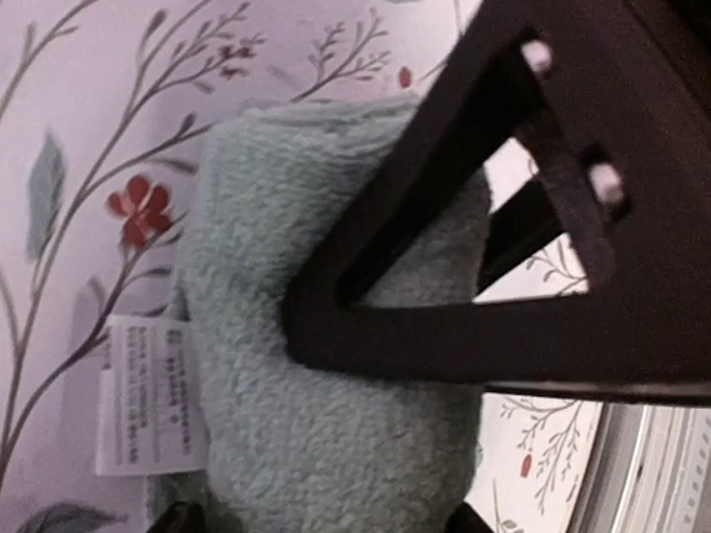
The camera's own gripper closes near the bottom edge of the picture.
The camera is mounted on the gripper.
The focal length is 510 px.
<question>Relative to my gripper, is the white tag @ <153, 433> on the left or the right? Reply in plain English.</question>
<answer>From the hand's current position, the white tag @ <153, 433> is to the left.</answer>
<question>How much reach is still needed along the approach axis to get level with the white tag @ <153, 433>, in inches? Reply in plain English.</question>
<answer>The along-axis distance from the fingertips to the white tag @ <153, 433> works out to 0.5 inches.</answer>
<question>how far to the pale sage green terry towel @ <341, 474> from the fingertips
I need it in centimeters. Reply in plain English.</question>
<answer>The pale sage green terry towel @ <341, 474> sits 2.3 centimeters from the gripper's fingertips.</answer>
